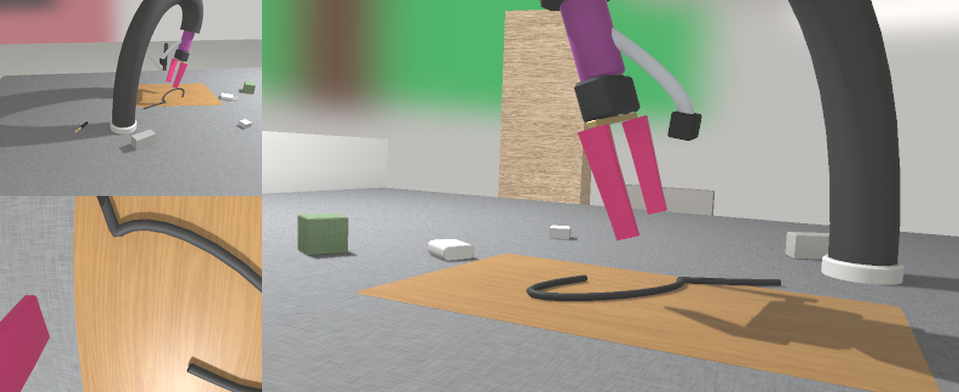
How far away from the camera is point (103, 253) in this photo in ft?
0.514

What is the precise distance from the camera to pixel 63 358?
0.629ft

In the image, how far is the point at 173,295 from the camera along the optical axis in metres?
0.151

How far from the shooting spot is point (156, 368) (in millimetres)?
169

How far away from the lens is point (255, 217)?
0.406 ft

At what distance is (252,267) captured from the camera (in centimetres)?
13.2

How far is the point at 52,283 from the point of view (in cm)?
17.5

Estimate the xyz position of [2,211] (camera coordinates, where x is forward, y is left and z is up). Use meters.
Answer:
(0.174, 0.106, 0.061)

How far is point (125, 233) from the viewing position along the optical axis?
0.144m

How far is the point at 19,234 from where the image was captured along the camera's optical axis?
0.570ft
